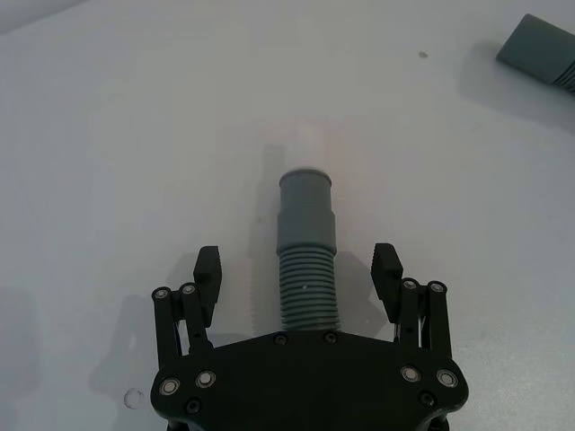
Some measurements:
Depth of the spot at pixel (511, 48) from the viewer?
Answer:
24.0 centimeters
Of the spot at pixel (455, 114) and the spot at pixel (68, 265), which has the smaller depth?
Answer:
The spot at pixel (68, 265)
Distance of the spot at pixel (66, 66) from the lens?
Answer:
22.2 centimeters
